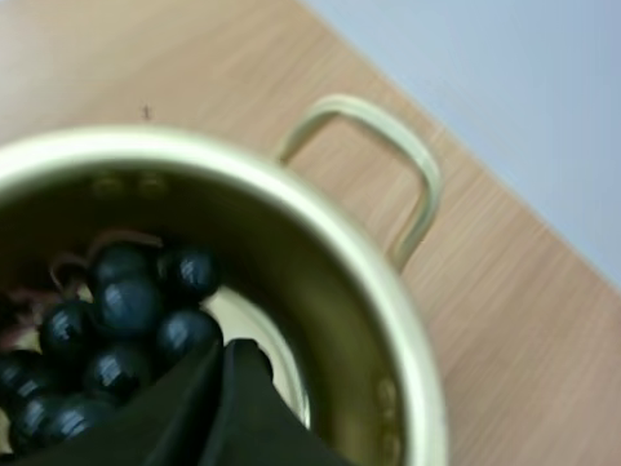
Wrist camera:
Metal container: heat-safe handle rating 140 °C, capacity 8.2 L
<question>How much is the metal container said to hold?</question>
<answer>8.2 L</answer>
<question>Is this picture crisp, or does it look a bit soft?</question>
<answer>It looks soft and rather blurry.</answer>
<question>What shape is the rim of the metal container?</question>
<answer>The rim is round, curving like a circle.</answer>
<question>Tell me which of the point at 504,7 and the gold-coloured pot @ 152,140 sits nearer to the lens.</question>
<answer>the gold-coloured pot @ 152,140</answer>
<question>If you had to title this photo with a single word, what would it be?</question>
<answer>Grapes</answer>
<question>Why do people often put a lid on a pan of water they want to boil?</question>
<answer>To trap heat so it boils faster</answer>
